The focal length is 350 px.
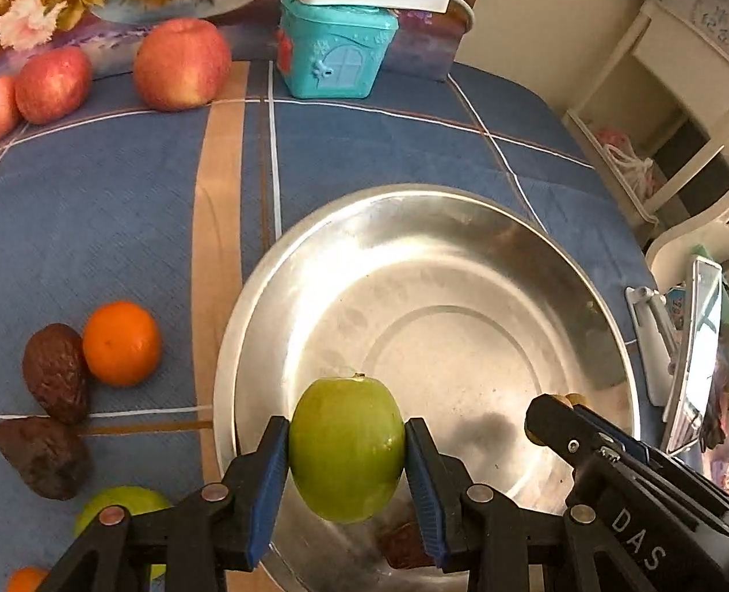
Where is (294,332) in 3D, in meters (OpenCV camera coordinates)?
(-0.031, 0.016, 0.154)

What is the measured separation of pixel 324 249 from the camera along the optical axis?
160 millimetres

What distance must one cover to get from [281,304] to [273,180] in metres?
0.085

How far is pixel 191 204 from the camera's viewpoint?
17.1 centimetres

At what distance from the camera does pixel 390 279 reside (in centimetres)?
18.7

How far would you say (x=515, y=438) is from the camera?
168 mm

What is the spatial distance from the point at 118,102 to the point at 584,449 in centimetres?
36.6

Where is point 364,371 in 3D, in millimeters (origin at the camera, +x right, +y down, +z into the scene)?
(0, 35, 162)

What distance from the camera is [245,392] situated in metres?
0.119

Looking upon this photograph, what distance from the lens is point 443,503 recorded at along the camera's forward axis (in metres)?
0.071

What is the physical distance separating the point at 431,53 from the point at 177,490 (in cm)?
40.8

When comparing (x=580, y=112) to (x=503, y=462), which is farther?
(x=580, y=112)

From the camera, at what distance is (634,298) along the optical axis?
256mm

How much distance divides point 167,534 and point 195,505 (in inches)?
0.41

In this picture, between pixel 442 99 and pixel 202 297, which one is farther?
pixel 442 99

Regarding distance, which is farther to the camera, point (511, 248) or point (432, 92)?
point (432, 92)

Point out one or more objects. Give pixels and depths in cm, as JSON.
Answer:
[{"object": "green apple", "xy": [347, 447], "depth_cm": 9.3}, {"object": "steel bowl", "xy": [250, 296], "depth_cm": 13.1}]

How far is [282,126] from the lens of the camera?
0.220 m
